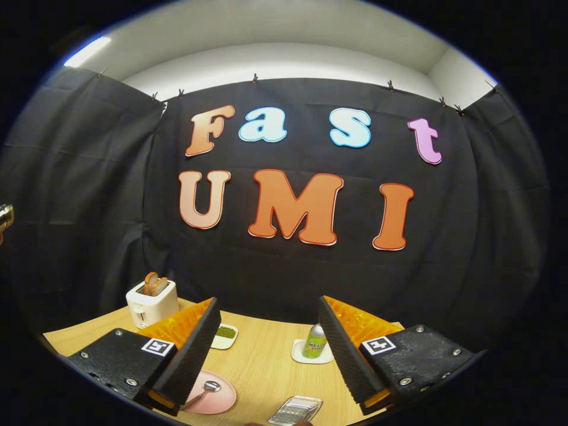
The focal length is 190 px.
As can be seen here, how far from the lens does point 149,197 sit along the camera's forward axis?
921 mm

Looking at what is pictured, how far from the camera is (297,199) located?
0.757 meters

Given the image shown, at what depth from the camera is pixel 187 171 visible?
87.4cm

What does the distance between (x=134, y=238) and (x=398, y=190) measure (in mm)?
1314

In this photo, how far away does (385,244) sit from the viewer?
69.6 cm

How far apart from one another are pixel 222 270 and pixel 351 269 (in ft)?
1.859

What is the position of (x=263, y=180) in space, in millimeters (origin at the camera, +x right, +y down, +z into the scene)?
(-82, -152, 784)

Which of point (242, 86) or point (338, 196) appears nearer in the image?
point (338, 196)

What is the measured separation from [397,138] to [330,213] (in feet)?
1.697

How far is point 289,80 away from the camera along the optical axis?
0.819m

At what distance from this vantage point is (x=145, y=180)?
93.8 cm

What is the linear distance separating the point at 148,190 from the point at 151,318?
0.843 m

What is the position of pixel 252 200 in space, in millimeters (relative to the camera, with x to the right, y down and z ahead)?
(-130, -58, 795)

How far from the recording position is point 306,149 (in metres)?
0.773

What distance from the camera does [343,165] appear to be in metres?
0.741

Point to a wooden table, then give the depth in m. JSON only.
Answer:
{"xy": [265, 361], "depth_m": 0.402}

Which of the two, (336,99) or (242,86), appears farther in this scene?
(242,86)

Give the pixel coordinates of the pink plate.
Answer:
(218, 402)

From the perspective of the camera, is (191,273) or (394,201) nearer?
(394,201)

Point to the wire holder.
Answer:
(296,410)

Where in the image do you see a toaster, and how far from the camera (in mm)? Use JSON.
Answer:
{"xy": [152, 303], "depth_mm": 403}
